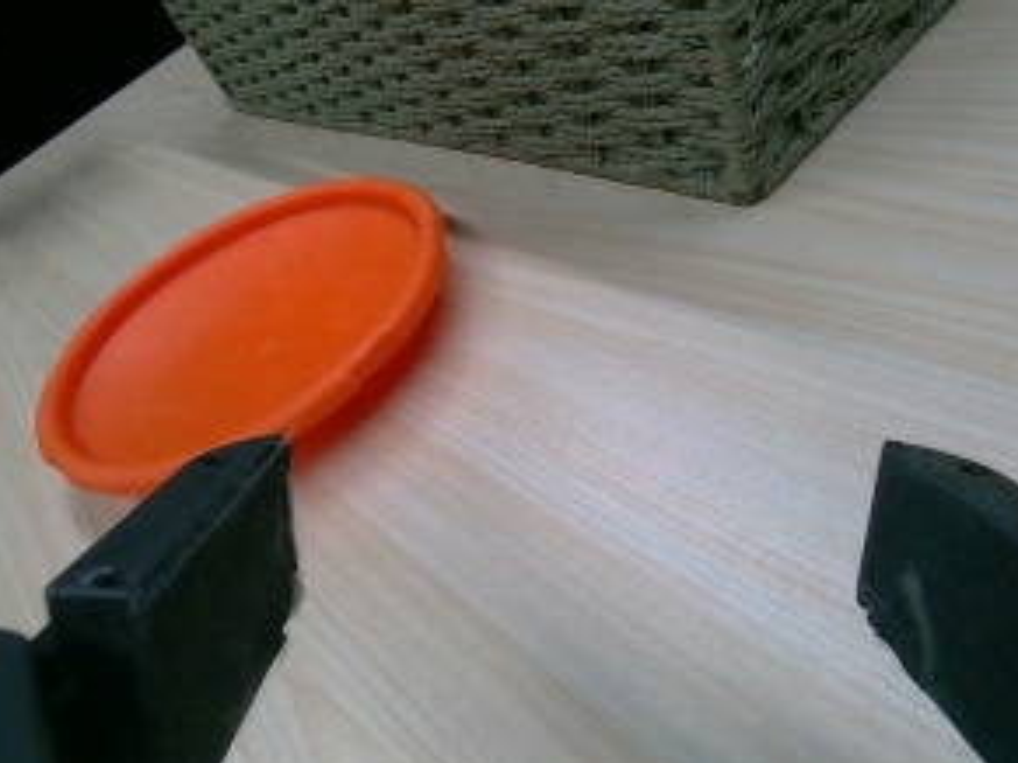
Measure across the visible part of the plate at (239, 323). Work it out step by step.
Real size: about 14.1 cm
Edge pixels: (60, 469), (442, 215)
Apparent size = sqrt((442 - 60)^2 + (469 - 215)^2) = 459 px
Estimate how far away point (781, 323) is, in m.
0.19
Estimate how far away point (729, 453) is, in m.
0.17
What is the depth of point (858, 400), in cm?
16.6
